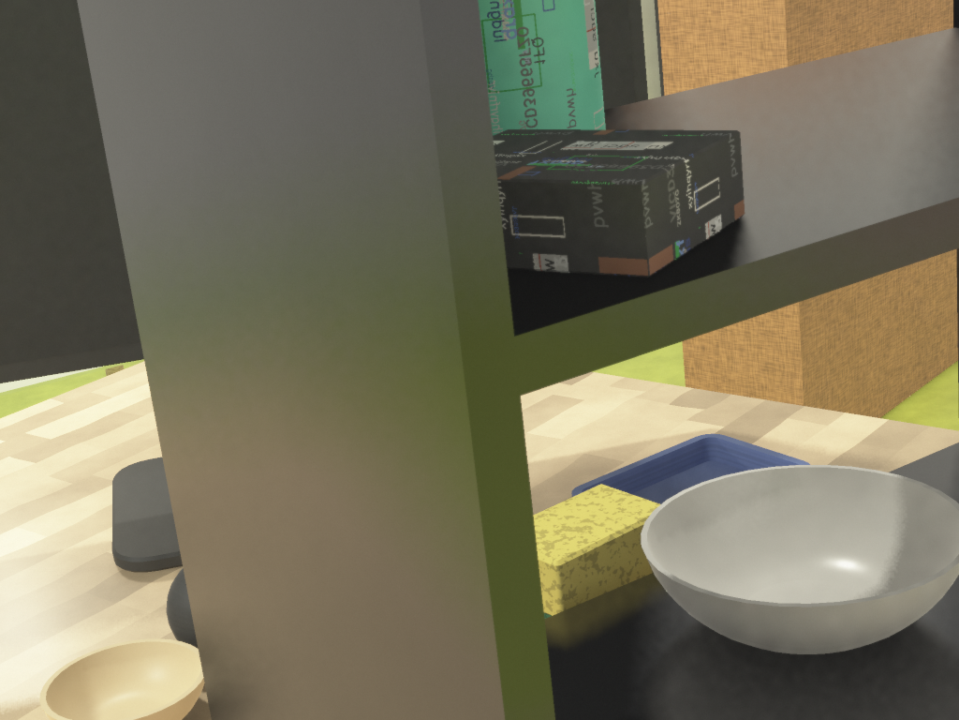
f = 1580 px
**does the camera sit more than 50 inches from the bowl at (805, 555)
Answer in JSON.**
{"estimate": false}

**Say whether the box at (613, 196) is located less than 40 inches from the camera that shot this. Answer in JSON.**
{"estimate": true}

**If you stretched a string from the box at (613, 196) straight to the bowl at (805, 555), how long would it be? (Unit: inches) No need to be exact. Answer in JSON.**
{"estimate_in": 16}

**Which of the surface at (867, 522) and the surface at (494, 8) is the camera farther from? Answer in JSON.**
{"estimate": "surface at (867, 522)"}

